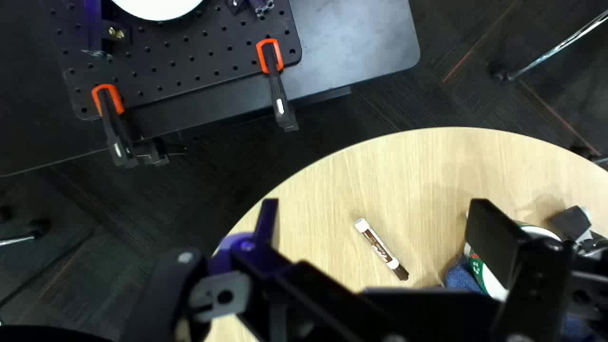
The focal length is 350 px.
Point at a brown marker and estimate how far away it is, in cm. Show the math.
Position in the image: (362, 226)
Opposite edges: (357, 220), (407, 279)
Span in pixels = √((407 - 357)² + (279 - 220)²) = 77 px
Physical span ≈ 12.5 cm
Distance from the camera = focal length × physical span / span in pixels = 350 × 12.5 / 77 = 56.8 cm
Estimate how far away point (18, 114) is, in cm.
50.8
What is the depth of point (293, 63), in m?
0.506
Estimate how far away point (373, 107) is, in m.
1.282
